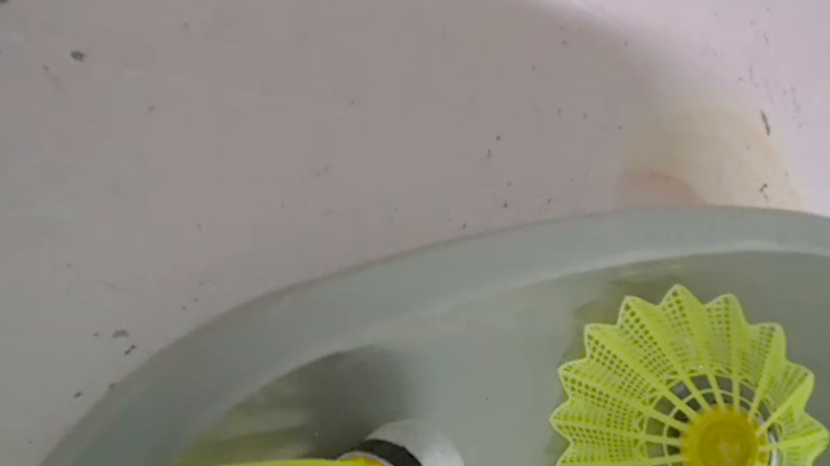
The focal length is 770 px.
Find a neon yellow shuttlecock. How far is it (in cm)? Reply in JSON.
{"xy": [690, 428], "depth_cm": 20.0}
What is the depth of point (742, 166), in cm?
26.6
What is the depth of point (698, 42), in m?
0.249
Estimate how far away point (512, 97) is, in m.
0.199
